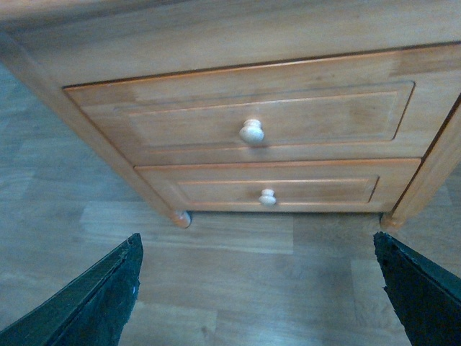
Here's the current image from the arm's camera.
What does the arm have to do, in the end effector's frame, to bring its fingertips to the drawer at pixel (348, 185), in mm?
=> Right 150mm; down 135mm; forward 254mm
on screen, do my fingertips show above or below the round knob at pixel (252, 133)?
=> Below
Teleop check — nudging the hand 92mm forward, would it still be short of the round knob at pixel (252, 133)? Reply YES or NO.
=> YES
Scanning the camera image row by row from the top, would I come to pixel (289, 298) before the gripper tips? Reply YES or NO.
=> NO
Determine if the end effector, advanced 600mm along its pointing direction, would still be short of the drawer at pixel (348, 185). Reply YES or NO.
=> NO
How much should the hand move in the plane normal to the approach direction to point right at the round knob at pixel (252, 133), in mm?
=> Right 13mm; down 37mm
